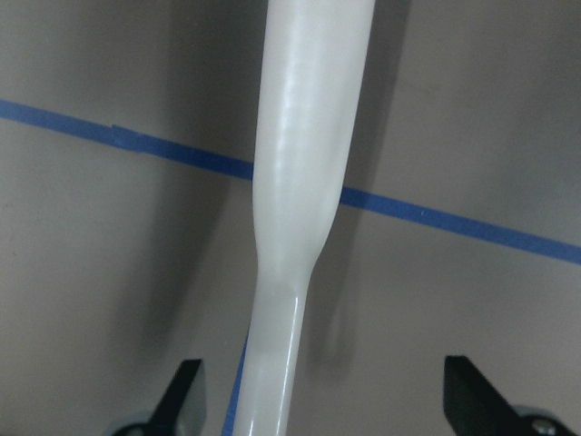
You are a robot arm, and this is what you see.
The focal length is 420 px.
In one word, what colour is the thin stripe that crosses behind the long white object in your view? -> Blue
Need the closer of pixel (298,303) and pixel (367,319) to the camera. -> Pixel (298,303)
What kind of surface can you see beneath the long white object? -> It is a plain, flat grey surface marked with thin lines.
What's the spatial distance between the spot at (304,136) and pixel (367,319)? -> 136 mm
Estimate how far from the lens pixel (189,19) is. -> 204 mm
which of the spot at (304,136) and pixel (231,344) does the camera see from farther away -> Pixel (231,344)
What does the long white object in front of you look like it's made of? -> Smooth, glossy plastic, perhaps
